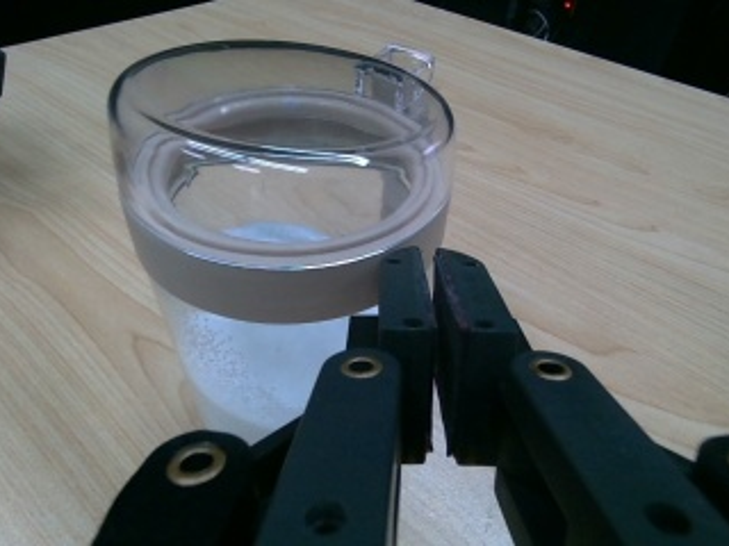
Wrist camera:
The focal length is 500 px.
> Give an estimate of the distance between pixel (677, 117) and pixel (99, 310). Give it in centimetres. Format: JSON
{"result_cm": 40.6}
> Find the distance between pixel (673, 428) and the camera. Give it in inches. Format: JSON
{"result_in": 6.9}
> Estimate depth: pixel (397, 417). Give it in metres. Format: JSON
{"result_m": 0.063}
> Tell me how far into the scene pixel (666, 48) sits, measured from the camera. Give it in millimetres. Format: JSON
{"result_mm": 1277}
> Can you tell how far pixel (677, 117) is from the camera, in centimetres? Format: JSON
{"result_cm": 36.6}
